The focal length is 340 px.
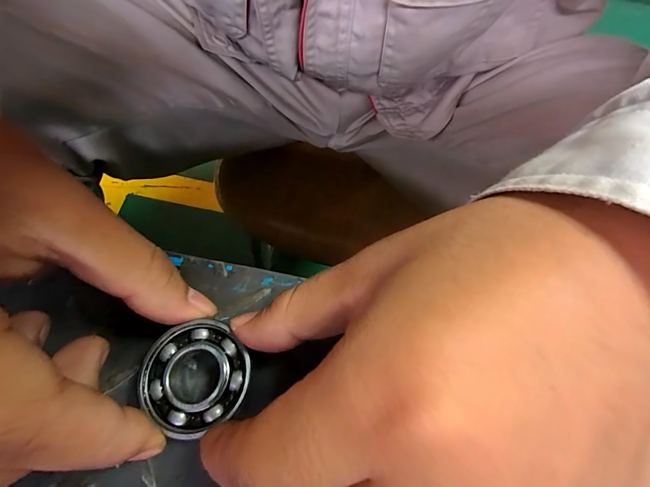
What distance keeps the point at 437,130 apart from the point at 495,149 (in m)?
0.055

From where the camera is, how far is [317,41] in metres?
0.232

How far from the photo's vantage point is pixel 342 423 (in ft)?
0.202

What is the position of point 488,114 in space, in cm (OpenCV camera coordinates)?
(13.0, -10.2, 27.3)

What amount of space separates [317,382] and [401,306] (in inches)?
0.89

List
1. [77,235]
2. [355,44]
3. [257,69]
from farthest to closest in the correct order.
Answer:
[257,69]
[355,44]
[77,235]

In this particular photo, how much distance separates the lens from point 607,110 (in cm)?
10.8

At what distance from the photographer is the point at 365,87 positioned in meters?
0.269

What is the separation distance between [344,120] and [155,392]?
33.2 cm

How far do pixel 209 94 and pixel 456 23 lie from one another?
0.683 ft

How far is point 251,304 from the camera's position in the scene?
0.143 metres

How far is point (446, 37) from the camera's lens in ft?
0.697

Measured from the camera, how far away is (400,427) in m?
0.055

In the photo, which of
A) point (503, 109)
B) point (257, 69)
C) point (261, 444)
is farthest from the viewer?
point (257, 69)

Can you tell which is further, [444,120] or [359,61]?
[444,120]

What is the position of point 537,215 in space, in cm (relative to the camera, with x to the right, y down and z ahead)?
(5.0, -0.7, 8.1)

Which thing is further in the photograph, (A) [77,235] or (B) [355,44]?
(B) [355,44]

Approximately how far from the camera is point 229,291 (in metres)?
0.145

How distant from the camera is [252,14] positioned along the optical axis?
0.237 m

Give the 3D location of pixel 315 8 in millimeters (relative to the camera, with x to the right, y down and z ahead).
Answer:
(-6, -144, 210)

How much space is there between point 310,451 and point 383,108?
301 millimetres

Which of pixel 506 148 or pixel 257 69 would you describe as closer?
pixel 506 148
